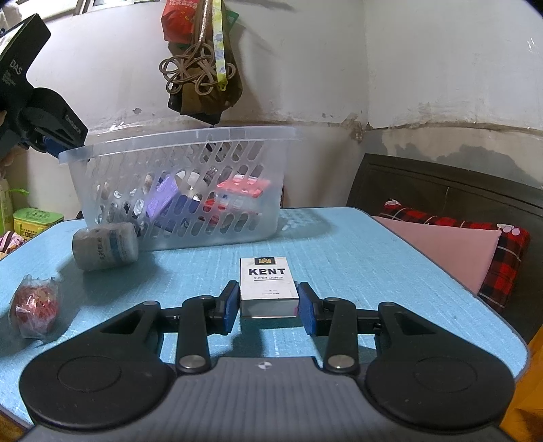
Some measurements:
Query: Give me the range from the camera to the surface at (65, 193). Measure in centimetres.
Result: It's about 89.7 centimetres away.
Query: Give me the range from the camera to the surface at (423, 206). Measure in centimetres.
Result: It's about 87.4 centimetres away.
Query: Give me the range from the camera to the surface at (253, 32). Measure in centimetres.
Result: It's about 96.0 centimetres away.
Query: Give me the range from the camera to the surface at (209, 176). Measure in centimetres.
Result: It's about 24.9 centimetres away.
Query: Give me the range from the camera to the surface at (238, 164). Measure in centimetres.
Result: It's about 25.0 centimetres away.
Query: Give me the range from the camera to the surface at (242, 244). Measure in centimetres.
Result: It's about 28.7 centimetres away.
